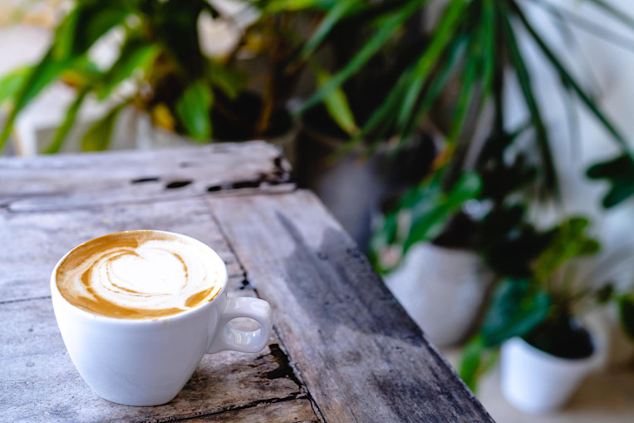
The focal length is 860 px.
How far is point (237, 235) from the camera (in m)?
0.592
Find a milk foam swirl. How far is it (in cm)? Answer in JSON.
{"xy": [140, 274], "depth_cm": 47.3}
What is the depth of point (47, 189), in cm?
61.7
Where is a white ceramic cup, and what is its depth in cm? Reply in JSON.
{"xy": [155, 342], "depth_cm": 44.7}
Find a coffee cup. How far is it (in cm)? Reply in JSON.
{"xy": [147, 316], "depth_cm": 44.8}
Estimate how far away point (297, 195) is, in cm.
64.7
